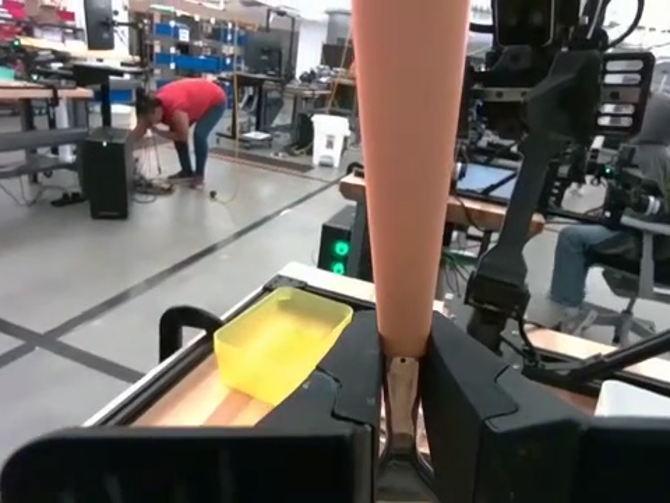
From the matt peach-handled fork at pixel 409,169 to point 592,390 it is 28.3 in.
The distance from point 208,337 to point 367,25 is 25.4 in.
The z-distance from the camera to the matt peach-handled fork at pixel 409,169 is 2.6 in.
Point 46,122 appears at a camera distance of 149.1 in.
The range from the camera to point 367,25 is 2.3 in.
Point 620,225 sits 64.9 in from the camera.
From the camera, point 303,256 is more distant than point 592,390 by 99.4 in.
